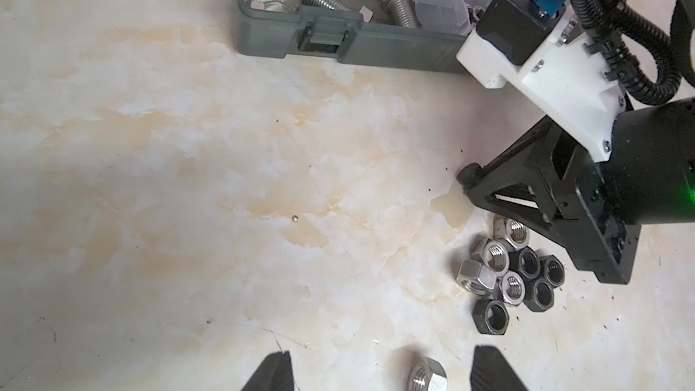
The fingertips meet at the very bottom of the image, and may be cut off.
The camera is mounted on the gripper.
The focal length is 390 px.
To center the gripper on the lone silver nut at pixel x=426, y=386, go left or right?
right
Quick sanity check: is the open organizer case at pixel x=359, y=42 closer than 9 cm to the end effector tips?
no
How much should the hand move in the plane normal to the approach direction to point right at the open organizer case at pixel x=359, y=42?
0.9 cm left; 3.5 cm up
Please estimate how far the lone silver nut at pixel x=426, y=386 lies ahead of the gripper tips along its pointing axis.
about 7.6 cm
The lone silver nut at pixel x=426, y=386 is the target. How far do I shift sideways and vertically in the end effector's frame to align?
2.8 cm right; 11.6 cm down
